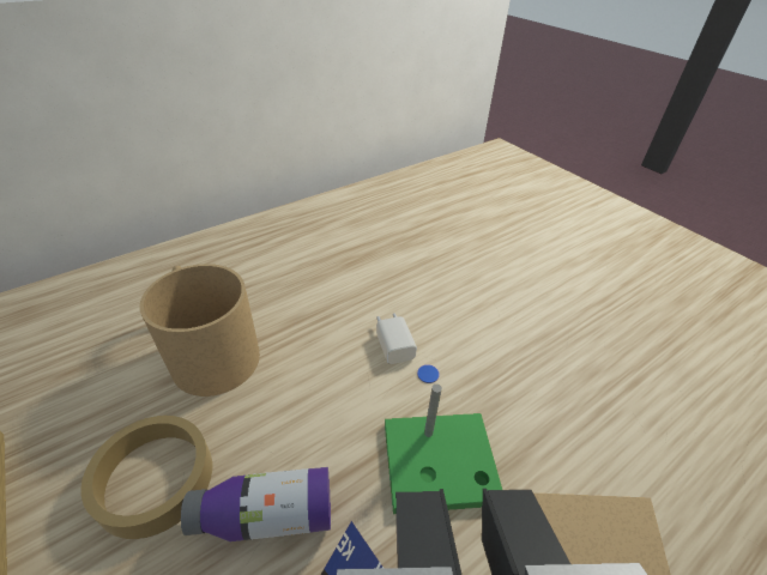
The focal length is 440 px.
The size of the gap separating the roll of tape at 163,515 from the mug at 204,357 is 3.7 cm.
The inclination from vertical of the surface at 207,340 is 0°.
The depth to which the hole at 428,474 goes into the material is 0.5 cm.
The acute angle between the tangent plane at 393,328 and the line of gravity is 90°.
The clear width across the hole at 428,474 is 1.4 cm.
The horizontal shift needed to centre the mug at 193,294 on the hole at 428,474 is 24.5 cm.
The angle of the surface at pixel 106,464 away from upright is 1°.
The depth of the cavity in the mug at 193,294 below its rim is 8.7 cm.
